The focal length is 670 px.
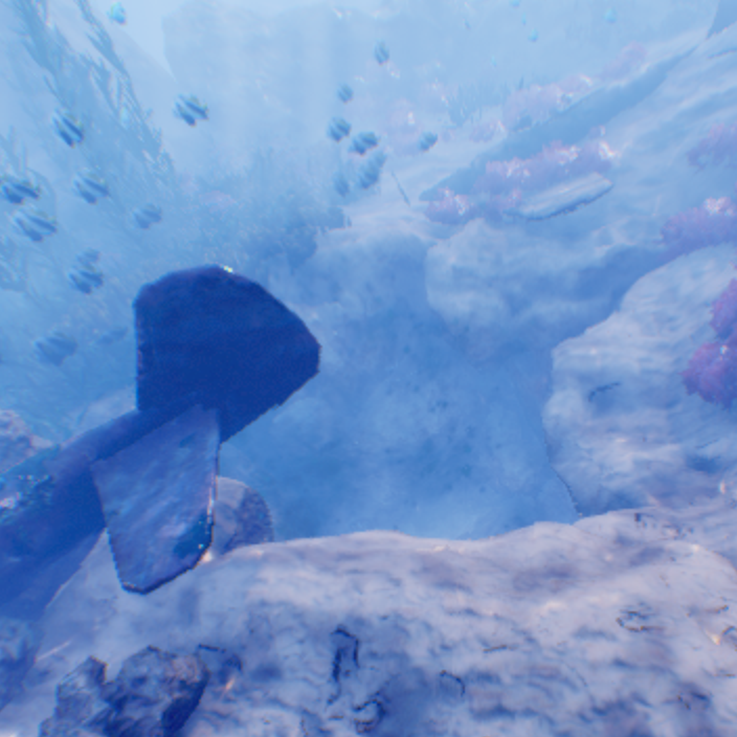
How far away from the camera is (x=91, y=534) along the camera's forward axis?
338 inches

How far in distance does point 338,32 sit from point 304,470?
2085cm

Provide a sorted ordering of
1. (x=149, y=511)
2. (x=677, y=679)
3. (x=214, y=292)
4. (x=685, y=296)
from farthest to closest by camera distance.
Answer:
(x=685, y=296) > (x=214, y=292) > (x=149, y=511) > (x=677, y=679)

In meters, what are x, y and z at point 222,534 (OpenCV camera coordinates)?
(-1.79, 2.13, 8.48)

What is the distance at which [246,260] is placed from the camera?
1645 cm

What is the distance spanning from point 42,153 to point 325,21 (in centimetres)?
1212

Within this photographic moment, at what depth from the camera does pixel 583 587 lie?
578 centimetres

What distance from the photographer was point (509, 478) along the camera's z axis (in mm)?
15458

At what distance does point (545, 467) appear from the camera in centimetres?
1580

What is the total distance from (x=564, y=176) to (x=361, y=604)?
13963mm

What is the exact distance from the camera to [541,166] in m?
17.4

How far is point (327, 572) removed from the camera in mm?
6851

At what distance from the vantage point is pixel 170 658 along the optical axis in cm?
614

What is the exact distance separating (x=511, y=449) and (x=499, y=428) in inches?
23.4

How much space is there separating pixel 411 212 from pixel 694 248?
785cm

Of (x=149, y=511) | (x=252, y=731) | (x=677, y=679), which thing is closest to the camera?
(x=677, y=679)

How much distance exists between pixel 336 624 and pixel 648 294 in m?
9.55

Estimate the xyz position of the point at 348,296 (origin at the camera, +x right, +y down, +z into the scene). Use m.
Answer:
(-0.37, -1.55, 16.31)

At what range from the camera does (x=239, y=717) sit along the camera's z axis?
19.8ft

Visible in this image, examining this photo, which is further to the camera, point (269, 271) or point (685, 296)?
point (269, 271)

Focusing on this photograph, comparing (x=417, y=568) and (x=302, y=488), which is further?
(x=302, y=488)

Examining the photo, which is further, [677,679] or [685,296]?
[685,296]

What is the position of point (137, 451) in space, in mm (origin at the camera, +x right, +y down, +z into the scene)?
(-2538, 988, 7864)
